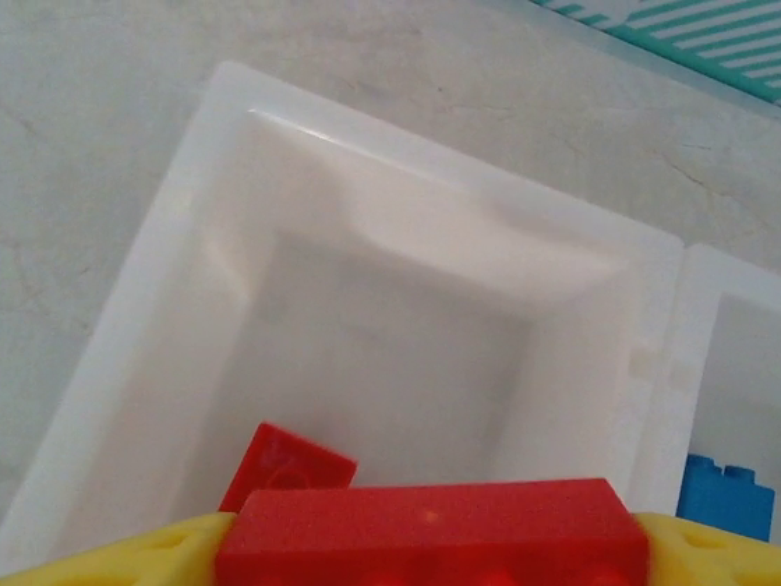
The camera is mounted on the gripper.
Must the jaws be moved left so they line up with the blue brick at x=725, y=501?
No.
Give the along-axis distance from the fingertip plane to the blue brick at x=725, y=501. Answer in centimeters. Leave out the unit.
6.6
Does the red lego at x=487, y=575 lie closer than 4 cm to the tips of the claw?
Yes.
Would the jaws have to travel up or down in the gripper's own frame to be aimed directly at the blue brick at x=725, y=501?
down
